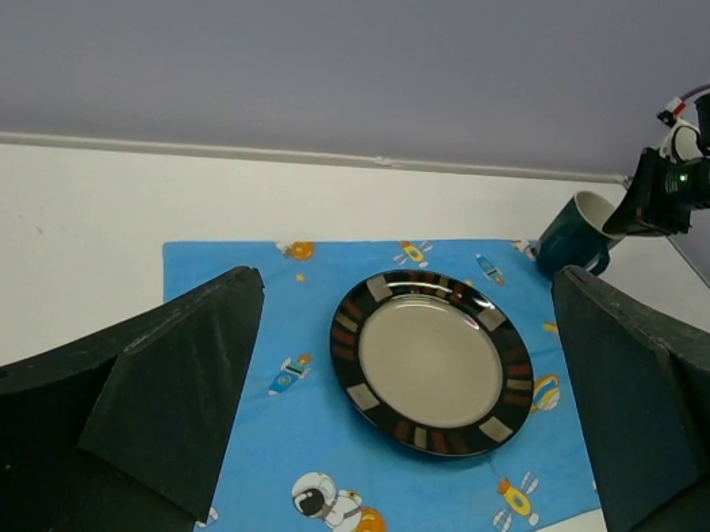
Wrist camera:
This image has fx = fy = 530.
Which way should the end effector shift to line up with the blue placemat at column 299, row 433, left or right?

Left

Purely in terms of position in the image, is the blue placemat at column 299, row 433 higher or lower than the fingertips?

Lower

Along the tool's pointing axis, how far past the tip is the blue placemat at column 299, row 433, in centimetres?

About 5.9 centimetres

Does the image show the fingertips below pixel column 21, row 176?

Yes

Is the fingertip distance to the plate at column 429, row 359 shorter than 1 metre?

Yes

